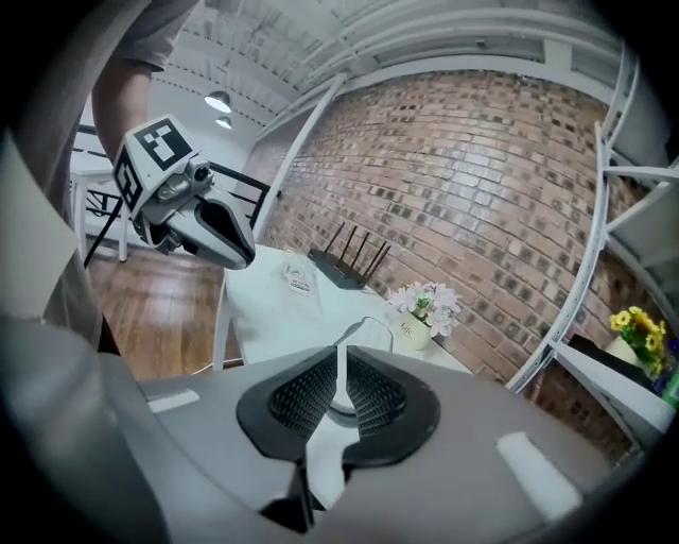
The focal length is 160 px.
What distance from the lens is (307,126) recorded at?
1.28 m

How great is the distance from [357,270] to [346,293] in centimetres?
29.1

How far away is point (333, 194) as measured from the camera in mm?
1059

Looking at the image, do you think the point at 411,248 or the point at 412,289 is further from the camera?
the point at 411,248

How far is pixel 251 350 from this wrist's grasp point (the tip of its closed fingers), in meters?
0.17

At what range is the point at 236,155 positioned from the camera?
11.774 ft

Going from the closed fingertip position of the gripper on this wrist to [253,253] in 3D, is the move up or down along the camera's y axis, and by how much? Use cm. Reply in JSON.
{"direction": "up", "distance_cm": 6.9}

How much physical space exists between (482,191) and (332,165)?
103.9 centimetres

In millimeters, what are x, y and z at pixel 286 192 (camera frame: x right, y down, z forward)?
(-593, -795, 1578)

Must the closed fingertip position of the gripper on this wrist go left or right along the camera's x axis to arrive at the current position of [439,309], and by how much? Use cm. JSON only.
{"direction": "right", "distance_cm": 24.2}

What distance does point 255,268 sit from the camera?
0.40 meters

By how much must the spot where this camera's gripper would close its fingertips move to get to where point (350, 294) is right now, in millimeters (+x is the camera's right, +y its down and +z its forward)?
(38, 48, 460)

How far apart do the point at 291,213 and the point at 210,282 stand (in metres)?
1.01

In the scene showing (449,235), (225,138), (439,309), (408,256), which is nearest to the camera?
(439,309)

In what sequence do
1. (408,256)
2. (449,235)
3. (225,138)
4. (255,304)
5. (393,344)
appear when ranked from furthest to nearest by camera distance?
(225,138) → (408,256) → (449,235) → (393,344) → (255,304)

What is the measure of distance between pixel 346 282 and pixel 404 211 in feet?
1.44

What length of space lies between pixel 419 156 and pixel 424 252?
50.8 cm

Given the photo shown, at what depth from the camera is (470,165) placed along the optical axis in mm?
506

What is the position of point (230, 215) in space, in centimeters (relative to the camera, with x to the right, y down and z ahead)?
(-14.1, -6.5, 17.3)

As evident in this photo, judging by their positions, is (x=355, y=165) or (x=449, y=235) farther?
(x=355, y=165)

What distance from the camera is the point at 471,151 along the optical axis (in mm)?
500

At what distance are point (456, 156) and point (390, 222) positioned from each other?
449mm

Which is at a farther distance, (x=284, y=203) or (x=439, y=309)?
(x=284, y=203)

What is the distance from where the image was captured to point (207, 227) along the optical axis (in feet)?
0.47

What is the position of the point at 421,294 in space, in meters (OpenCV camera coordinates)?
(0.214, 0.076, 0.399)

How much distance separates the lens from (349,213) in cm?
92.9

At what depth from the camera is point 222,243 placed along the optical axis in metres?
0.15
